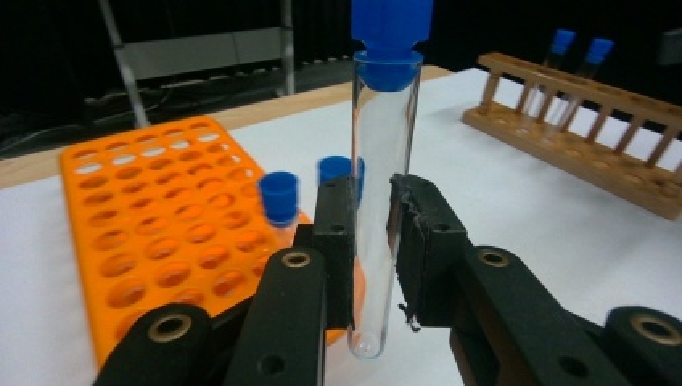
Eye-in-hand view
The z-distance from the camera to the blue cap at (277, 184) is 5 inches.
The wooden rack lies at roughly 14 inches from the camera.
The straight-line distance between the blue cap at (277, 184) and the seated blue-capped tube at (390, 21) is 4 inches.
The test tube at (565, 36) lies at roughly 14 inches from the camera.
